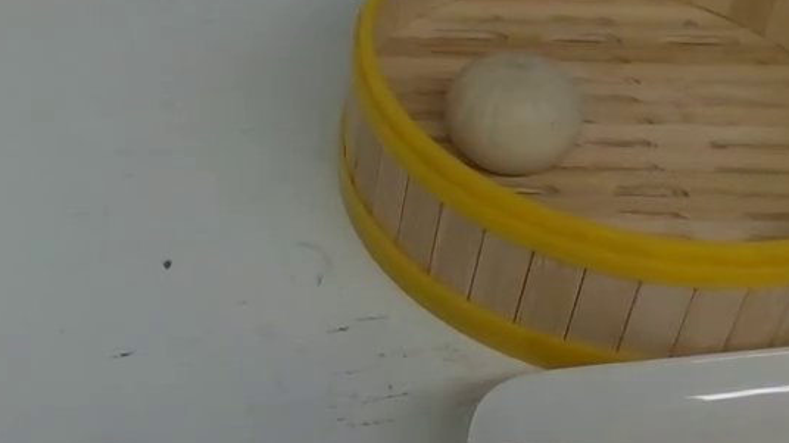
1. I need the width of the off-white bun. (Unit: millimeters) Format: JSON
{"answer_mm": 52}
